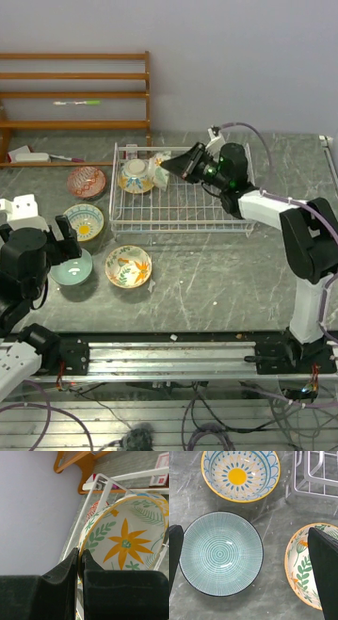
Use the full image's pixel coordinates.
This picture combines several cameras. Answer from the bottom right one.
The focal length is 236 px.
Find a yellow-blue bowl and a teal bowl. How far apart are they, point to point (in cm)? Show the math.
Yellow-blue bowl: pixel (240, 466), depth ≈ 41.2 cm
Teal bowl: pixel (220, 553), depth ≈ 35.7 cm
Difference across the image ≈ 14.3 cm
Depth difference = 41.2 - 35.7 = 5.5 cm
Total distance = √(difference across the image² + depth difference²) = √(14.3² + 5.5²) = 15.3 cm
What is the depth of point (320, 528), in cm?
35.8
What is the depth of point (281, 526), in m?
0.401
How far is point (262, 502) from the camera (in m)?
0.409
